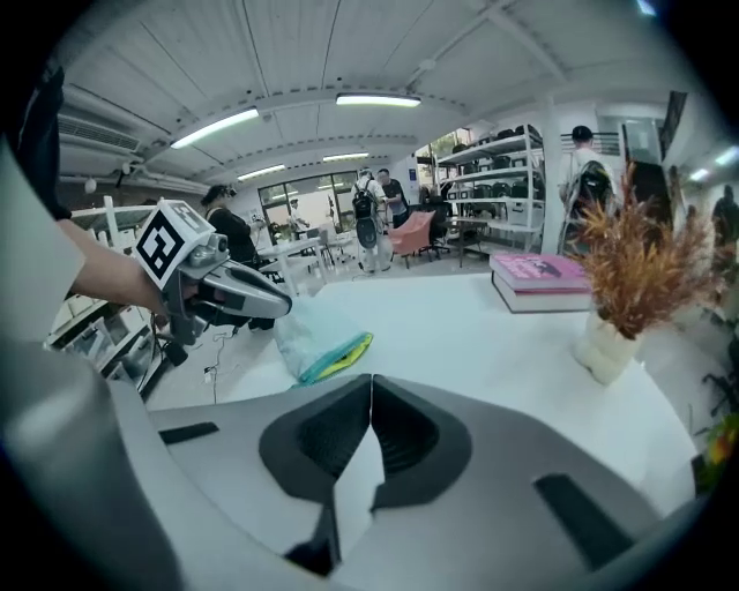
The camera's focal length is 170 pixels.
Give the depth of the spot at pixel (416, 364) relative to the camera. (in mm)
252 millimeters.
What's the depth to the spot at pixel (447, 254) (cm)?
313.4 centimeters.
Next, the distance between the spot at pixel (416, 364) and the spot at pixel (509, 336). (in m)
0.179 meters.
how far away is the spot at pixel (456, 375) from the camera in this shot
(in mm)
219 millimeters.
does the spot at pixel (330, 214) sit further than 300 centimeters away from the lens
Yes.
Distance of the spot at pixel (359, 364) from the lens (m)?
0.268 meters.
